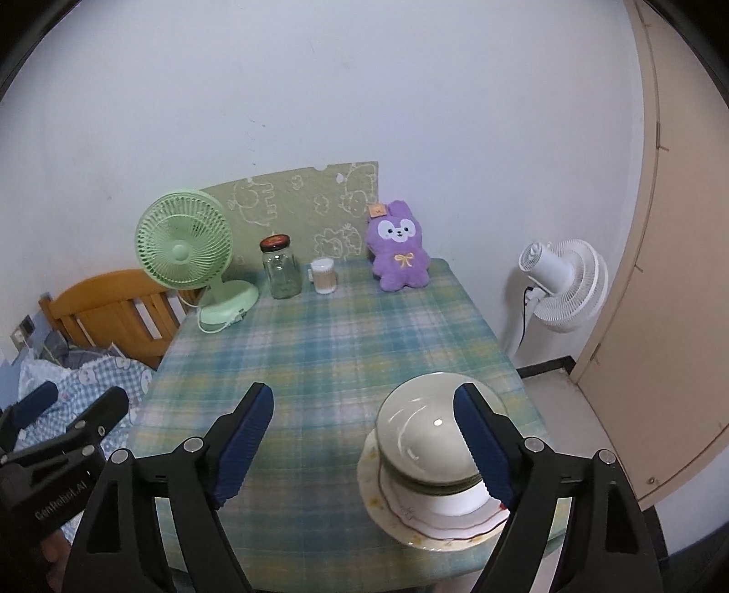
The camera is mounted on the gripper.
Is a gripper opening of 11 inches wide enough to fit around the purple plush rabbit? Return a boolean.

true

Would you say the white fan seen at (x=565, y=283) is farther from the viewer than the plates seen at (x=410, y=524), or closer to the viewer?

farther

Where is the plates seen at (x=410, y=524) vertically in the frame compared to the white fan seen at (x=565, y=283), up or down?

down

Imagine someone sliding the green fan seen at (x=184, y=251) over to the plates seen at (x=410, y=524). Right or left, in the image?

right

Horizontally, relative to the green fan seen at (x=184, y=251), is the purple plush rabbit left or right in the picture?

right

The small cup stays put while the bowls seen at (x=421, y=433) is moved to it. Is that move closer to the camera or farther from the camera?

farther

